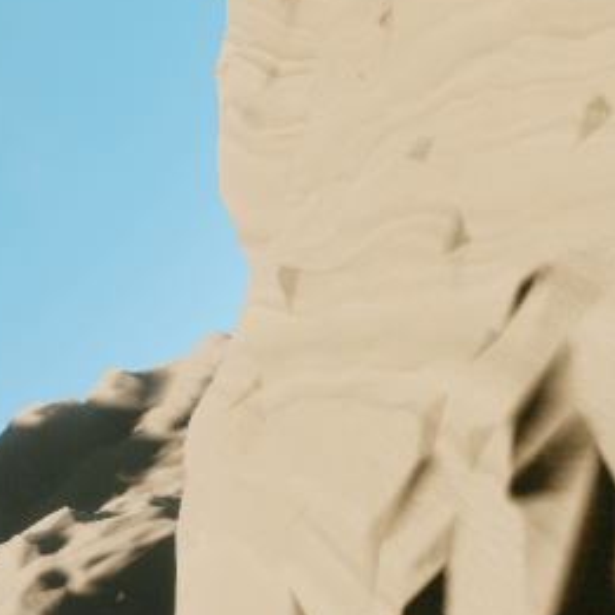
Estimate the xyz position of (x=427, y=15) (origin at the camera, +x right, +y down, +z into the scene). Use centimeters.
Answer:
(256, -635, 1617)

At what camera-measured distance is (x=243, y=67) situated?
23.7 m

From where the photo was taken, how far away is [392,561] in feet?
33.6

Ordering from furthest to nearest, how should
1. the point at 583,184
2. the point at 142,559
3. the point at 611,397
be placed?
the point at 142,559
the point at 583,184
the point at 611,397

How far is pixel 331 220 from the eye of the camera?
1541 cm

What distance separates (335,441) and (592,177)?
186 inches

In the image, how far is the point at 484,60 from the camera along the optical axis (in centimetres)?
1355

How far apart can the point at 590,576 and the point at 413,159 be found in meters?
6.46

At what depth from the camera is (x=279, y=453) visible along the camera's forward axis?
1196 cm

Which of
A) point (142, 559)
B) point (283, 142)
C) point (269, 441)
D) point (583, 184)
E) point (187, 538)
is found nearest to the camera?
point (583, 184)

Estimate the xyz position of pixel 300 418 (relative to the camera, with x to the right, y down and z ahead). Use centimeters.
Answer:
(-21, 150, 1178)

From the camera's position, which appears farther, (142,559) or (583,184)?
(142,559)

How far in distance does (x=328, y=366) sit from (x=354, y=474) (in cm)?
193

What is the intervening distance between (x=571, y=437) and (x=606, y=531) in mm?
1001

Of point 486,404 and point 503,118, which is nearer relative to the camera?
point 486,404

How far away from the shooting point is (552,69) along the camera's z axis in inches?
493

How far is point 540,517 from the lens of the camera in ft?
31.2

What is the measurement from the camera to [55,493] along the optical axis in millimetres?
76822

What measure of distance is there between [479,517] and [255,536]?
3.59 meters

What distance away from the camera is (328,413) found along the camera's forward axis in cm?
1122

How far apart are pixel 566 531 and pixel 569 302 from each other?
2429 millimetres

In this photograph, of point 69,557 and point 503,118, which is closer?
point 503,118

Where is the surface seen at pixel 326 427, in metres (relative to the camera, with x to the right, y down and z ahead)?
(0.14, 1.52, 11.10)
